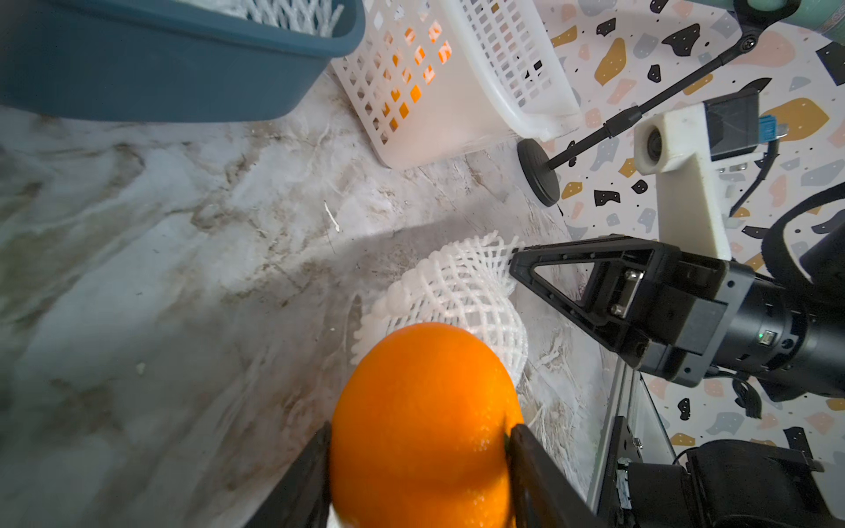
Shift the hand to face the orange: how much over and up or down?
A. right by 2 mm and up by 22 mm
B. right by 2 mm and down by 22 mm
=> A
